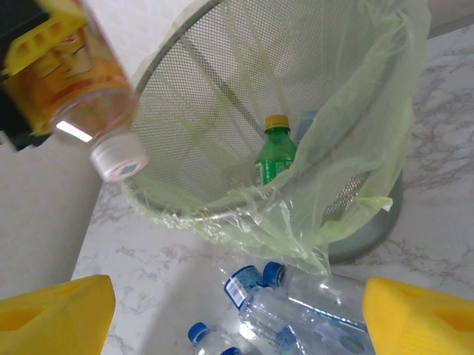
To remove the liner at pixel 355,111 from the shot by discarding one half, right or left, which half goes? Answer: right
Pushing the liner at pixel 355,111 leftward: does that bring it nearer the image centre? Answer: yes
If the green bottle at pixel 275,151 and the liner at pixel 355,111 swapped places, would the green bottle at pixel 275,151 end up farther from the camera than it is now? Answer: no
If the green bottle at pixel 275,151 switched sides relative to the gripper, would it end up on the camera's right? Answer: no
